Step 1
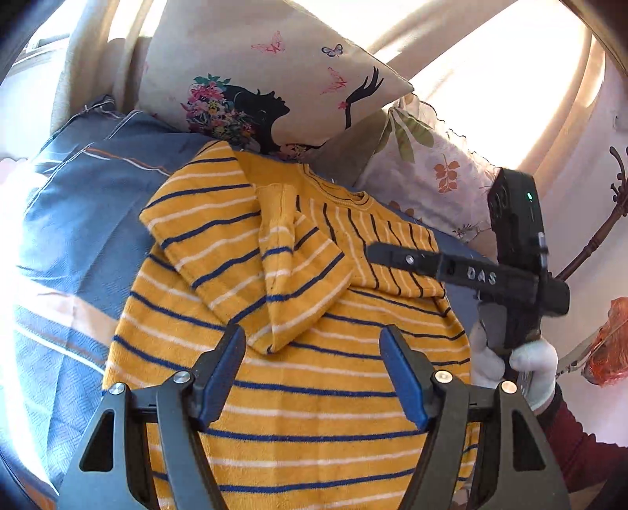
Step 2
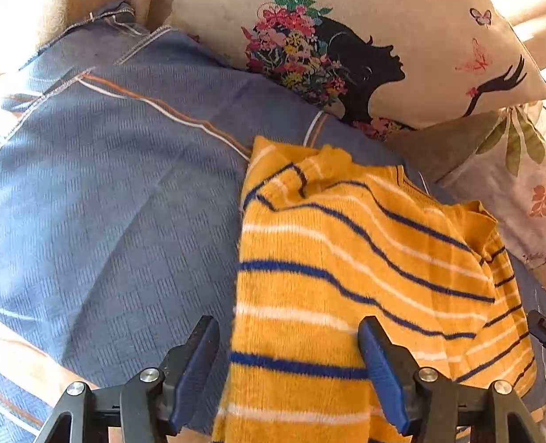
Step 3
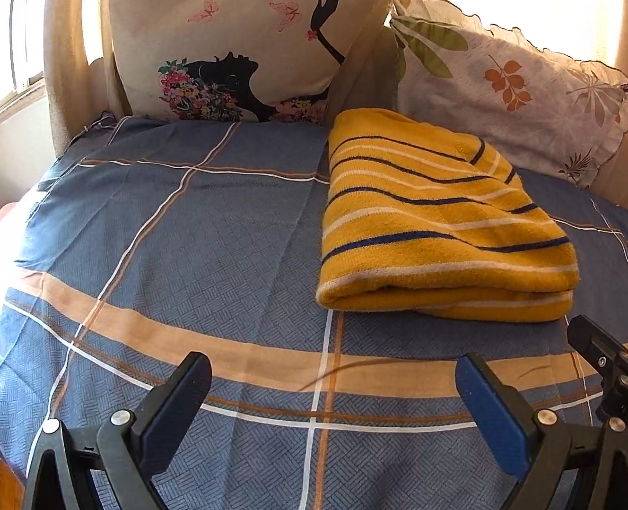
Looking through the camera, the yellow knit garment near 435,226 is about 18.0 cm away.
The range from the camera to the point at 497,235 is 17.8 cm.
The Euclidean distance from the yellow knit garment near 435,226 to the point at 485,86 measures 30.6 cm.
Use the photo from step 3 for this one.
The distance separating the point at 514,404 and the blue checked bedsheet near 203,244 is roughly 23.3 cm.
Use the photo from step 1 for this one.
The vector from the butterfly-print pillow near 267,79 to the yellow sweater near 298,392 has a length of 34.7 cm.
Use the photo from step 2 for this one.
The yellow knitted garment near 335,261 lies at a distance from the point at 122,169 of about 14.7 cm.
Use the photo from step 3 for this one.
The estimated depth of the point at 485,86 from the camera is 31.0 cm.
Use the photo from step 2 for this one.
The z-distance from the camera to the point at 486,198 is 35.4 cm.
